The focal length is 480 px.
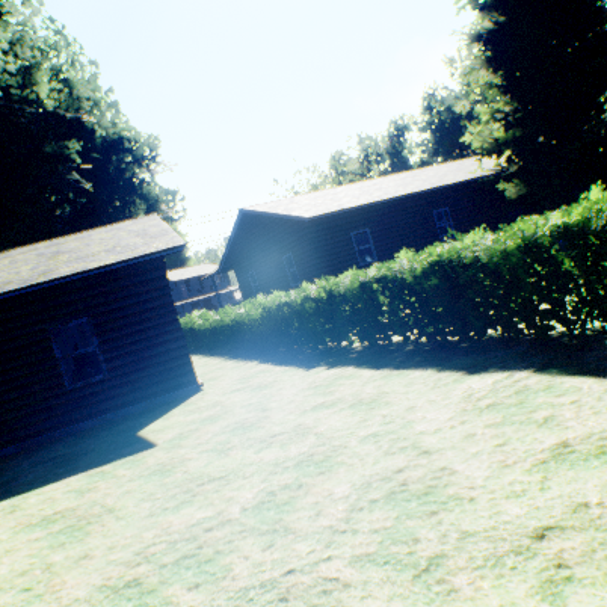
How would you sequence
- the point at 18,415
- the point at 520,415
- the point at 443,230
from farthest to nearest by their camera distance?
the point at 443,230, the point at 18,415, the point at 520,415

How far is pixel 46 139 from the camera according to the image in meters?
23.6

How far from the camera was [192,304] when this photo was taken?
70.0 metres

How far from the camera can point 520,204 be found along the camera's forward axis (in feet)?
83.6

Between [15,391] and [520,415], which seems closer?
[520,415]

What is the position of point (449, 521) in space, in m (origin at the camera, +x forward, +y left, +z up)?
(3.33, -0.99, -1.50)

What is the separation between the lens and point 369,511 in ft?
12.3

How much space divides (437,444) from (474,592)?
2.17 meters

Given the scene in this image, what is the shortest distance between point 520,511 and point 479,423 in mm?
1763

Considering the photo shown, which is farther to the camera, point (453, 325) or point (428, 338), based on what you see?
point (428, 338)

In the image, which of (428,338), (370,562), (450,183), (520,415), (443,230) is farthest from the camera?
(443,230)

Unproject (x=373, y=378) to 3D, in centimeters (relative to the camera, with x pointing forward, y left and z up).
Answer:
(828, -116, -130)

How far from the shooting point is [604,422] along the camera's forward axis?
426 cm

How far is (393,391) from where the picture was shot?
23.2 feet

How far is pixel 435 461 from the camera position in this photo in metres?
4.35

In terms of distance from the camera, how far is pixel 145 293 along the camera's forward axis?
12072 millimetres

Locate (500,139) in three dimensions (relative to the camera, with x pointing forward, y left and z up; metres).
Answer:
(22.85, -8.69, 7.22)

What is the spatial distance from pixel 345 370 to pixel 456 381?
10.5ft

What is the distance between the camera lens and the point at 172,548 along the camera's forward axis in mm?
3955

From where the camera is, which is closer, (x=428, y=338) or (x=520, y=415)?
(x=520, y=415)

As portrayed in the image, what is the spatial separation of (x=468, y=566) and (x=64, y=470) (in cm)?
727

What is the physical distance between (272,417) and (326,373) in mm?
2552

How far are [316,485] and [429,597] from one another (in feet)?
6.41
